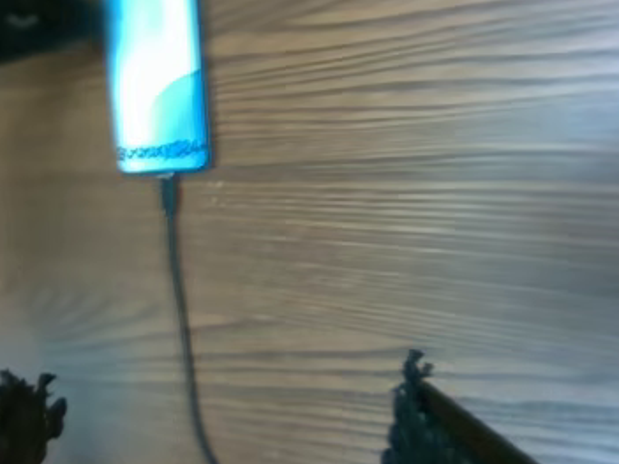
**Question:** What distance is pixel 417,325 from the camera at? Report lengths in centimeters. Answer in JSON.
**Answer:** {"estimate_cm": 28.8}

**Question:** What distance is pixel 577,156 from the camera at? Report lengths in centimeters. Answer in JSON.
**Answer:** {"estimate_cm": 24.1}

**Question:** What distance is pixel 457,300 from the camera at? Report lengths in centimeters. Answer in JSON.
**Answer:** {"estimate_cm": 27.6}

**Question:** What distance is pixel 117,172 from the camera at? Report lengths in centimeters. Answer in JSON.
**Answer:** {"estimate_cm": 37.5}

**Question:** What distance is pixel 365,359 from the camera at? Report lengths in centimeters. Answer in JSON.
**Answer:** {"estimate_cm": 30.5}

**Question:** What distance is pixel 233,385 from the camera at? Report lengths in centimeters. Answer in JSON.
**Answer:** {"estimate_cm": 35.5}

